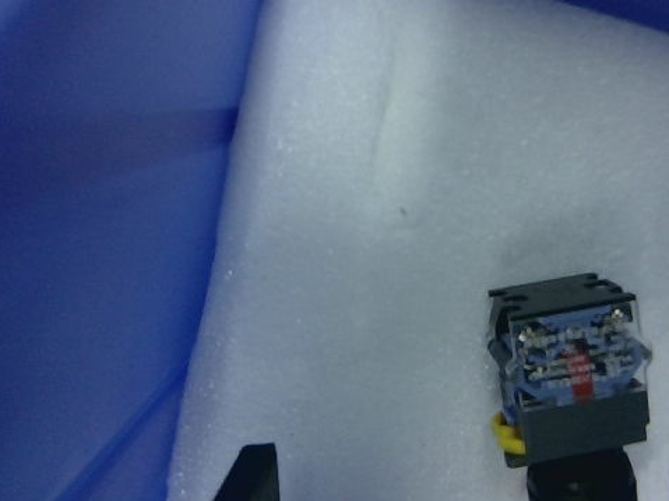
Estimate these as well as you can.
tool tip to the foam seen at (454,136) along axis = 46 mm
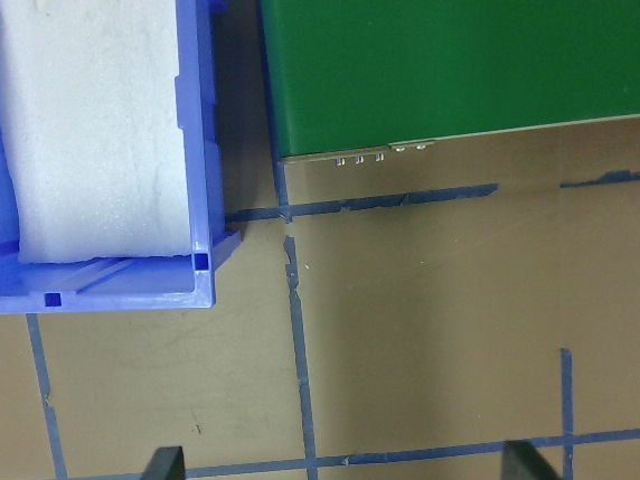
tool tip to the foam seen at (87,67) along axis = 255 mm
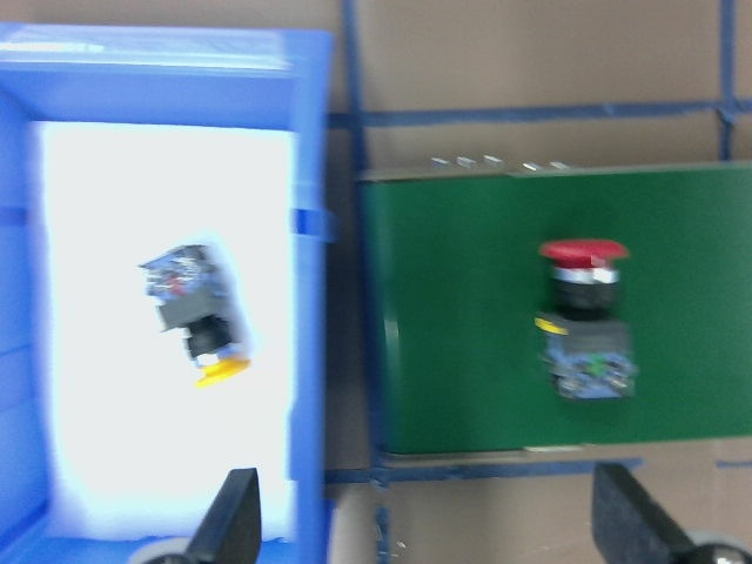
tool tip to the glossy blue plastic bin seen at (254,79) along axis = 148 mm
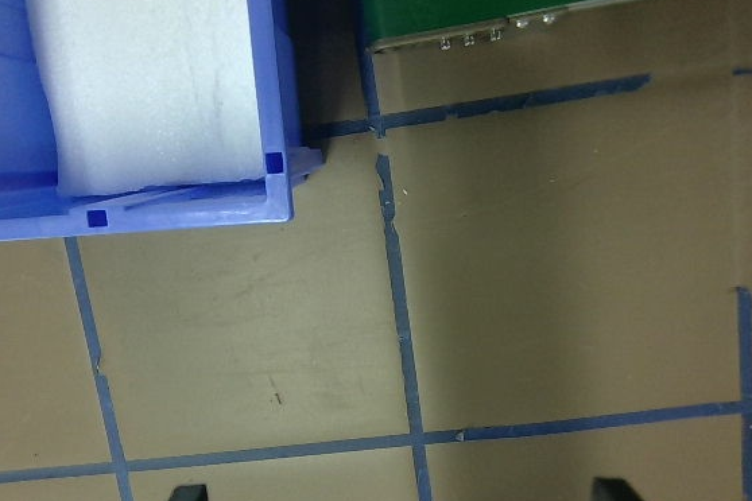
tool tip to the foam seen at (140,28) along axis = 257 mm
